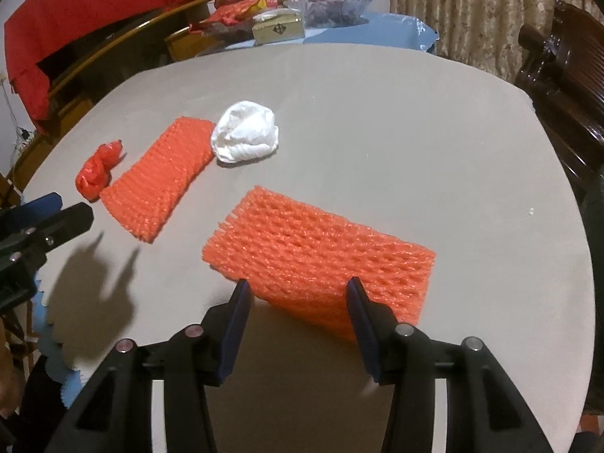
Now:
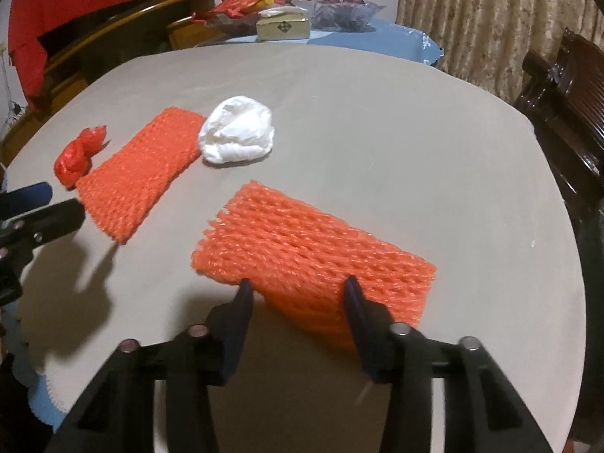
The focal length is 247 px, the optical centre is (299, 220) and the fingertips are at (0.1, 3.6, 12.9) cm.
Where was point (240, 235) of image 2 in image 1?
[247, 237]
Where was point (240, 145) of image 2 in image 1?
[249, 144]
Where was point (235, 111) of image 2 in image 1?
[241, 115]
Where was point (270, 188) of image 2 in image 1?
[274, 192]
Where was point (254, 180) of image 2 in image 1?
[259, 186]
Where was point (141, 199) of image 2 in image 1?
[163, 201]
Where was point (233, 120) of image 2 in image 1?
[240, 123]
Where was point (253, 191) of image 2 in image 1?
[258, 196]
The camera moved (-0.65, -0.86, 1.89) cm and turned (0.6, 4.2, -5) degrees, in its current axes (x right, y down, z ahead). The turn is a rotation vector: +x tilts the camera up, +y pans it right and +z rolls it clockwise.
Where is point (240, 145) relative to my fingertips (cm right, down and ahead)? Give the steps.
Match in image 1: (249, 144)
Lens distortion: small
With the camera's turn undone = (249, 144) rotated by (-0.6, -4.2, 5) degrees = (237, 141)
Disparity in y = 141 − 145 = -4 px, too small to triangulate
Depth by eye ≈ 17.8 cm
Right of the camera ≈ -4.4 cm
Down from the camera ≈ -5.7 cm
Offset = (right, down, depth) − fingertips = (-4.4, -5.7, 17.8) − (0.1, 3.6, 12.9) = (-4.5, -9.3, 4.9) cm
Between the fingers? no
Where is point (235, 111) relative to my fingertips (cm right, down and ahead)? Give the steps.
Match in image 1: (241, 115)
Lens distortion: too large to triangulate
Depth by eye ≈ 17.3 cm
Right of the camera ≈ -4.9 cm
Down from the camera ≈ -8.5 cm
Offset = (right, down, depth) − fingertips = (-4.9, -8.5, 17.3) − (0.1, 3.6, 12.9) = (-5.0, -12.1, 4.4) cm
Between the fingers? no
